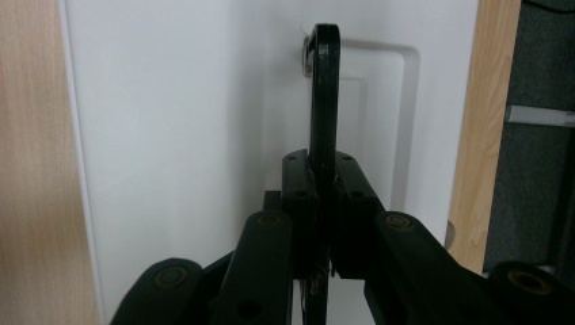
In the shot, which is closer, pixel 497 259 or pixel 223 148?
pixel 223 148

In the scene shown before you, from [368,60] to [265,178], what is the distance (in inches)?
4.10

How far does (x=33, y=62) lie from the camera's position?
0.719 feet

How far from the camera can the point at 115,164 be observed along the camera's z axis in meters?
0.177

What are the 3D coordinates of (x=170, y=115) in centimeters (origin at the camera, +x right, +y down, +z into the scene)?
(-7.0, -2.8, 17.6)

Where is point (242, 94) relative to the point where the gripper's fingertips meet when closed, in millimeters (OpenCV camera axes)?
(-37, -49, 70)

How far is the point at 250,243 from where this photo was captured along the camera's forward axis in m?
0.066

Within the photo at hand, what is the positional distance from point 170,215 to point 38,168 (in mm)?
132

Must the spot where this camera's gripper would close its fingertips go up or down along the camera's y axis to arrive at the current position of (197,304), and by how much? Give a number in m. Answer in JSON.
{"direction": "down", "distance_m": 0.021}

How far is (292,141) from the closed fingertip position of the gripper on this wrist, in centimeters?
8.4

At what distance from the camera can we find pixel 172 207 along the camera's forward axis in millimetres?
189

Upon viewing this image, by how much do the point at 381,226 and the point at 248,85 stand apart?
0.135m

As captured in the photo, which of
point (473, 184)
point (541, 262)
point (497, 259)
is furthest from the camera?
point (541, 262)

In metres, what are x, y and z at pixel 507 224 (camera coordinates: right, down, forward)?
(0.994, 0.280, 1.316)

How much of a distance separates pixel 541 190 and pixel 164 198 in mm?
1708

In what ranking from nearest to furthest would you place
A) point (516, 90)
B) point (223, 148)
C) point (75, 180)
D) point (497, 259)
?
point (223, 148), point (75, 180), point (516, 90), point (497, 259)

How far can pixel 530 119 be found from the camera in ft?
3.955

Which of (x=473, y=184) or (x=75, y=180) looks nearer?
(x=75, y=180)

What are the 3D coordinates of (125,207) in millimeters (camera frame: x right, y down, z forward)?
(-101, 29, 184)

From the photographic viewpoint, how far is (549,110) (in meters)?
1.231

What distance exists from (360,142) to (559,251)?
186.4cm

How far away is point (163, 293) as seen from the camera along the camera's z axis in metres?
0.055

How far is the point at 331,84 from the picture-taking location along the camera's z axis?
0.085 meters

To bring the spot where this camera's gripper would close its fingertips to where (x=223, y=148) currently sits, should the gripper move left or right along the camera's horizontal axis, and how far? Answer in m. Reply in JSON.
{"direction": "left", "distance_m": 0.049}

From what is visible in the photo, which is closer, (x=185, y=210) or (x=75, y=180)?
(x=185, y=210)

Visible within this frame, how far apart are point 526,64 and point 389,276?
152.9 centimetres

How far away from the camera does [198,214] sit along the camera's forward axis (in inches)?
7.59
